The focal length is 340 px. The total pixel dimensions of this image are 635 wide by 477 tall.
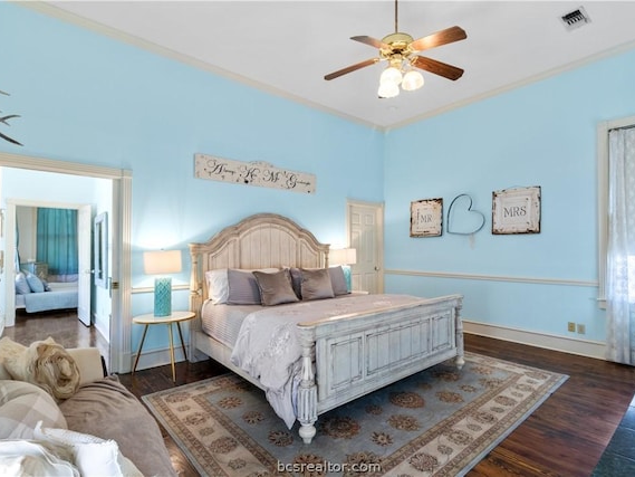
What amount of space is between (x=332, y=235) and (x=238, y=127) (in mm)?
2065

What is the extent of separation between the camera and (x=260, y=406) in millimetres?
2741

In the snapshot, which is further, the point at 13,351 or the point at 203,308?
the point at 203,308

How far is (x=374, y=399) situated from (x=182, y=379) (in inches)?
73.2

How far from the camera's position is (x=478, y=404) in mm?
2659

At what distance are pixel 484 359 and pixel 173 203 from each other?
12.7 feet

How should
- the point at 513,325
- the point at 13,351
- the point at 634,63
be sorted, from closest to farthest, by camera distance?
1. the point at 13,351
2. the point at 634,63
3. the point at 513,325

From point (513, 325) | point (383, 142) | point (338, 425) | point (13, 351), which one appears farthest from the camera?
point (383, 142)

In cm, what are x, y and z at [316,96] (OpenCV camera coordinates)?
(-1, -202, 484)

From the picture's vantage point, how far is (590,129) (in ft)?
12.2

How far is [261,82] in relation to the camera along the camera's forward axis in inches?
175

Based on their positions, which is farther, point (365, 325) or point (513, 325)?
point (513, 325)

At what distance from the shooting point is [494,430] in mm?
2292

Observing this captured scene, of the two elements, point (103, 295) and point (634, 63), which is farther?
point (103, 295)

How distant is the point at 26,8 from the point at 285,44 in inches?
90.1

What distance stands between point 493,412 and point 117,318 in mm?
3565

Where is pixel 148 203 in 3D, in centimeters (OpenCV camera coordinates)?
(-179, -37, 369)

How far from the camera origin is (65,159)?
3.22 meters

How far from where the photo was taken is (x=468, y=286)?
4819mm

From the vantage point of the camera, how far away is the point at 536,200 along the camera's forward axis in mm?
4142

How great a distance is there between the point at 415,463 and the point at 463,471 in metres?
0.26

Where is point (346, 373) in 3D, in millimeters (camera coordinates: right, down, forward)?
(217, 992, 2488)

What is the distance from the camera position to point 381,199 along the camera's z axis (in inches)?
237
